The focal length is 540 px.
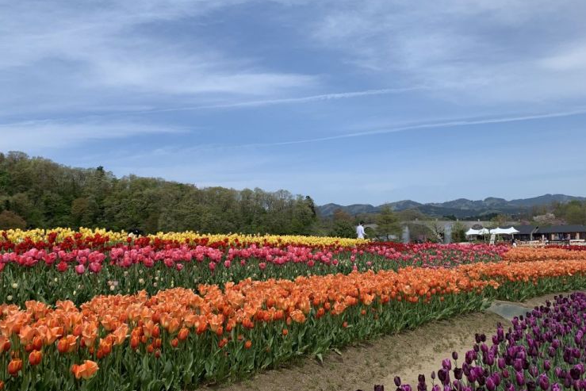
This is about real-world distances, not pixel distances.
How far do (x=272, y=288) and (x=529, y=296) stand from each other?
7.13 meters

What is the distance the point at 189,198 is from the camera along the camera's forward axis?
64.9 meters

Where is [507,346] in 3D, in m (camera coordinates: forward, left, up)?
(5.35, -2.15, -1.51)

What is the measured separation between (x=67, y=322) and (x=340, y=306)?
3.09 m

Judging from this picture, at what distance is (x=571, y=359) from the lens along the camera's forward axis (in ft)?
15.2

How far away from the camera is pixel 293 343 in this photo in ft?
18.9

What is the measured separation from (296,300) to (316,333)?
1.57 ft

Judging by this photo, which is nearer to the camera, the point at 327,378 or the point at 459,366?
the point at 327,378

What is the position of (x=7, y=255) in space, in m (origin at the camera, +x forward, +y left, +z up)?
(7.58, 3.98, -0.84)

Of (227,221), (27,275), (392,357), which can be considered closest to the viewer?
(392,357)

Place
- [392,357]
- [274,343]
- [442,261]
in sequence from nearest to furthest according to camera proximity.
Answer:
[274,343] → [392,357] → [442,261]

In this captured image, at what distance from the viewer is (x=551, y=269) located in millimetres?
11969

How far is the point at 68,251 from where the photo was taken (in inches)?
385

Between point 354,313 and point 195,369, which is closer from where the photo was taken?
point 195,369

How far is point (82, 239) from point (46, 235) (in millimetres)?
3514

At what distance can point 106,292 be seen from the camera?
7.86m

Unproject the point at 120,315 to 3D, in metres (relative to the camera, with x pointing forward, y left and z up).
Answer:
(4.63, 1.47, -1.02)

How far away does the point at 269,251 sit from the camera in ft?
35.2

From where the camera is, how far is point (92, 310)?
507cm

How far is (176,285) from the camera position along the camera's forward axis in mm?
8794

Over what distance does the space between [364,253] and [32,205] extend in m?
63.8

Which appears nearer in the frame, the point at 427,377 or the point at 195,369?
the point at 195,369

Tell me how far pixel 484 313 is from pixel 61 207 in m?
69.4
